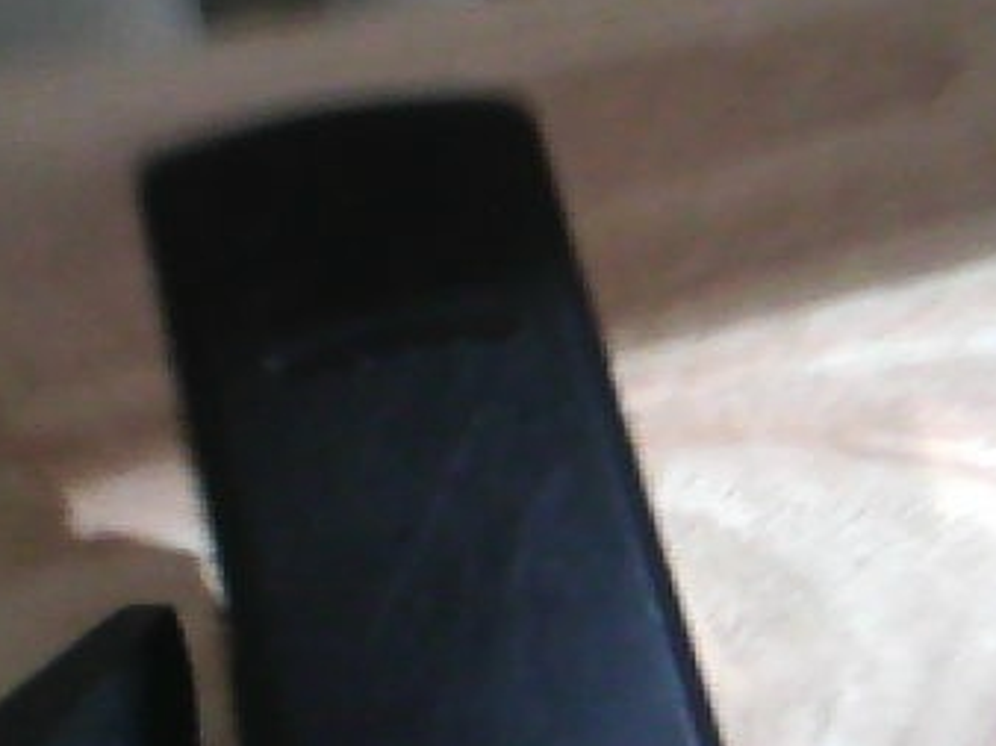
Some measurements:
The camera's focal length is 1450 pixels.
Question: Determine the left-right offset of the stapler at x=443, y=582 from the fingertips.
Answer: left by 1.5 centimetres

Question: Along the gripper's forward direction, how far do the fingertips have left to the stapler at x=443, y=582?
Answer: roughly 0.9 centimetres

